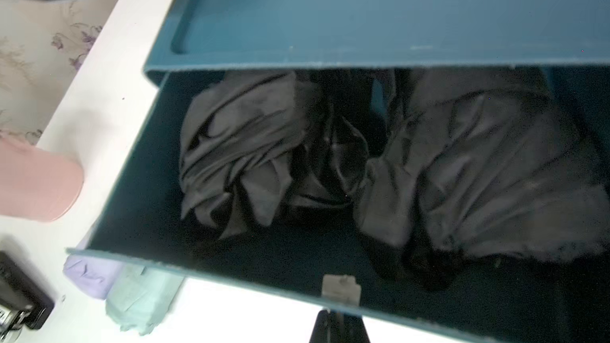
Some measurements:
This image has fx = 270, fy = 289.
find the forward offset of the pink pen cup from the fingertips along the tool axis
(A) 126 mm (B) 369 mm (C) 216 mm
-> C
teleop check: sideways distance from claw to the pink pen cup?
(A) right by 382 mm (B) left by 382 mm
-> B
